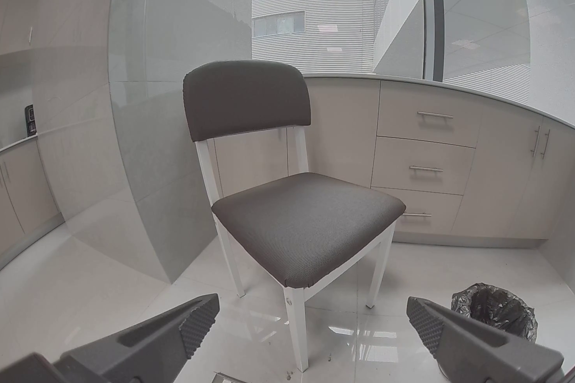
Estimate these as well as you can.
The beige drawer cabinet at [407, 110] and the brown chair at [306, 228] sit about 0.651 m from each other.
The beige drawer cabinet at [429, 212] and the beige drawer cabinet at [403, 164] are 0.286 m apart.
